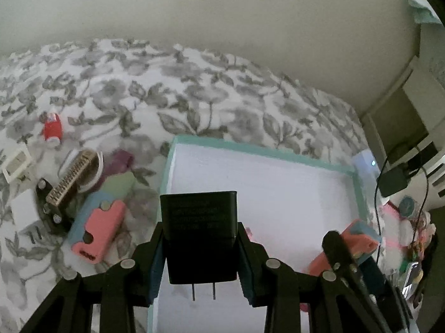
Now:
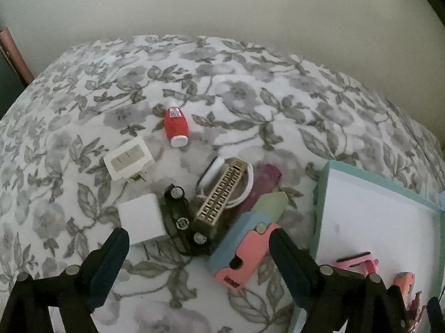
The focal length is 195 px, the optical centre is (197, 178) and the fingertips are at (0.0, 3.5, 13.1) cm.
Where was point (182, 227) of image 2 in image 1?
[46, 212]
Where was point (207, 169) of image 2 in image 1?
[64, 162]
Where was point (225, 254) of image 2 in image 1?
[77, 230]
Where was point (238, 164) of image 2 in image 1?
[88, 153]
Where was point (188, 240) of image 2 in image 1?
[50, 221]
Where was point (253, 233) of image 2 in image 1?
[98, 210]
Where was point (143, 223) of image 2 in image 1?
[25, 213]
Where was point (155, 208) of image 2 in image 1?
[32, 200]
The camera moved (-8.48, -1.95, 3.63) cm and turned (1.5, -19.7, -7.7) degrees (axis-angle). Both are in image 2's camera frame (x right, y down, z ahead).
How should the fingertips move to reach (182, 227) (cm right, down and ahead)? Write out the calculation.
In image 1: (46, 212)
Lens distortion: too large to triangulate
Depth ≈ 15.9 cm
Right of the camera ≈ -1.3 cm
Down from the camera ≈ 4.2 cm
From the fingertips = (right, down, depth) - fingertips = (-1.3, 4.2, 15.9) - (0.0, 3.5, 13.1) = (-1.3, 0.7, 2.8) cm
Between the fingers? no
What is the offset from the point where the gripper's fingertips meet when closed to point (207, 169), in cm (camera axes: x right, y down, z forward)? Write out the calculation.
In image 1: (64, 162)
Lens distortion: too large to triangulate
Depth ≈ 17.9 cm
Right of the camera = (x - centre x) · depth / focal length = (207 - 197) · 17.9 / 195 = 0.9 cm
Down from the camera = (y - centre y) · depth / focal length = (169 - 178) · 17.9 / 195 = -0.8 cm
From the fingertips = (right, down, depth) - fingertips = (0.9, -0.8, 17.9) - (0.0, 3.5, 13.1) = (0.9, -4.3, 4.8) cm
Between the fingers? no
